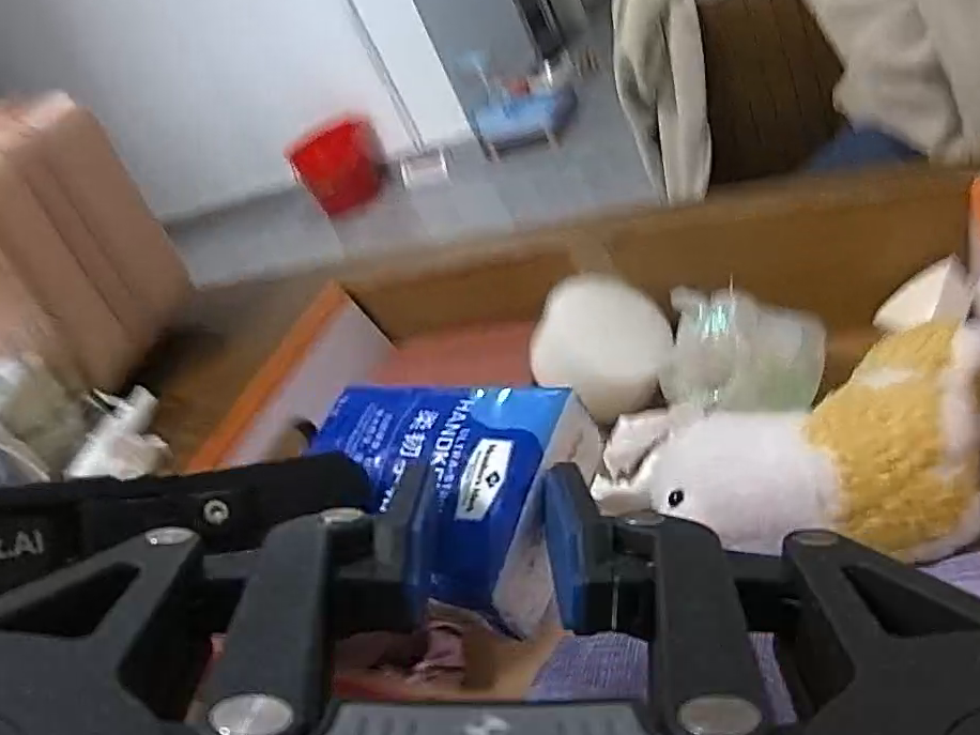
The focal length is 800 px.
Is the strip of image to the left of the orange-rimmed box at (828, 250) narrower than the strip to its right?
Options: no | yes
no
If you guide a person sharing the camera's view toward the red bucket at (340, 168) by clock directions, with 12 straight ahead, is it closer to 3 o'clock or 9 o'clock?
Options: 9 o'clock | 3 o'clock
9 o'clock
If the robot turns its camera a little to the left, does the pink suitcase at (26, 241) move toward the middle of the view?
Options: no | yes
yes
